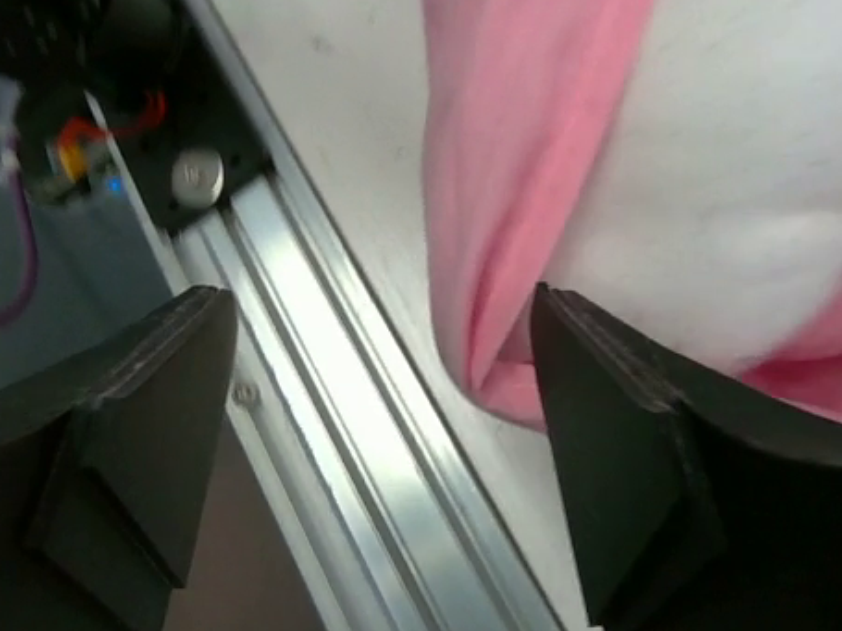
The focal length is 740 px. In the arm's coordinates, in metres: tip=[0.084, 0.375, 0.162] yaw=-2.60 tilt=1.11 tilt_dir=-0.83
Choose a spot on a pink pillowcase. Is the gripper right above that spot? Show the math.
Pink pillowcase: at (535, 39)
Where the gripper would land: (516, 332)
Error right in the image ≈ 0.032 m
Error up in the image ≈ 0.068 m
Image right, in the arm's axes = (cos(yaw), sin(yaw)) = (cos(-2.60), sin(-2.60)) = (-0.857, -0.516)
Image up, in the arm's axes = (-sin(yaw), cos(yaw)) = (0.516, -0.857)
Move = error right · image right + error up · image up = 0.032 · (-0.857, -0.516) + 0.068 · (0.516, -0.857) = (0.008, -0.075) m
New position = tip + move = (0.084, 0.375) + (0.008, -0.075) = (0.092, 0.300) m
Distance to move = √(0.008² + (-0.075)²) = 0.075 m
Lined up (within 0.02 m)? 0.075 ≥ 0.02, so no
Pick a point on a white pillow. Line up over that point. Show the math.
White pillow: at (831, 39)
Where the gripper would land: (516, 332)
Error right in the image ≈ 0.097 m
Error up in the image ≈ 0.059 m
Image right, in the arm's axes = (cos(yaw), sin(yaw)) = (cos(-2.60), sin(-2.60)) = (-0.857, -0.516)
Image up, in the arm's axes = (-sin(yaw), cos(yaw)) = (0.516, -0.857)
Move = error right · image right + error up · image up = 0.097 · (-0.857, -0.516) + 0.059 · (0.516, -0.857) = (-0.053, -0.101) m
New position = tip + move = (0.084, 0.375) + (-0.053, -0.101) = (0.031, 0.274) m
Distance to move = √((-0.053)² + (-0.101)²) = 0.114 m
Lined up before the move (within 0.02 m)? 0.114 ≥ 0.02, so no
